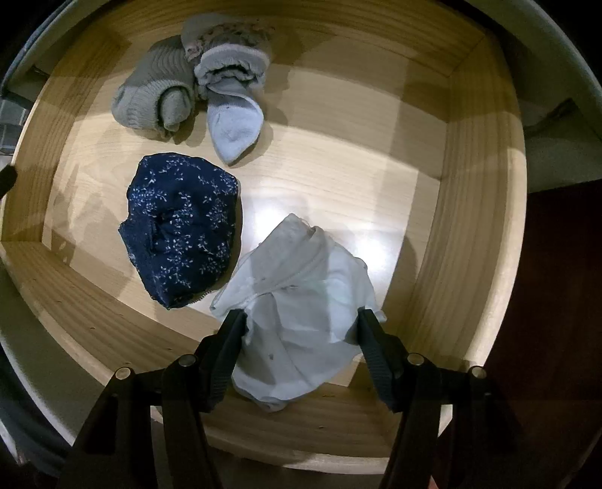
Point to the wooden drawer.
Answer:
[470, 225]

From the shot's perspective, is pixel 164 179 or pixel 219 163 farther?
pixel 219 163

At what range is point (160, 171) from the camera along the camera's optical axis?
4.48 inches

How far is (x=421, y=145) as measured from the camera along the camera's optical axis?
0.142m

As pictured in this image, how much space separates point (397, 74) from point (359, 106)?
0.058m

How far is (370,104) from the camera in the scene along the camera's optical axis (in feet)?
0.467

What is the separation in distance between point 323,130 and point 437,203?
3.80 inches

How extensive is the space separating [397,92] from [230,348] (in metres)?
0.209

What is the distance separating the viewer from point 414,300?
0.485 feet

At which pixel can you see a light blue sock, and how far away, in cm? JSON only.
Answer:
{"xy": [233, 124], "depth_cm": 12.8}

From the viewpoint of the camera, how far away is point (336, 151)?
0.478 ft

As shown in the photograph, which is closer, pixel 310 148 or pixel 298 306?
pixel 298 306

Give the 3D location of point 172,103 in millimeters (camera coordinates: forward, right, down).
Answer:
(111, -83, -99)

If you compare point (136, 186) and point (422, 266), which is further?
point (422, 266)

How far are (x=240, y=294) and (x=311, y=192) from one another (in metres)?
0.078

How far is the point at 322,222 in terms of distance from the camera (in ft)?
0.486

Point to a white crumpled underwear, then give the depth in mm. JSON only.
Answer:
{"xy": [309, 293], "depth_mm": 118}

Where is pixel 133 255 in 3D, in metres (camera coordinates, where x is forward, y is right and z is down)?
(0.120, -0.105, 0.001)

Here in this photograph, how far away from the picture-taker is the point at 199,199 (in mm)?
124

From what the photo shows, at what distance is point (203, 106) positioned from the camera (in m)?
0.147
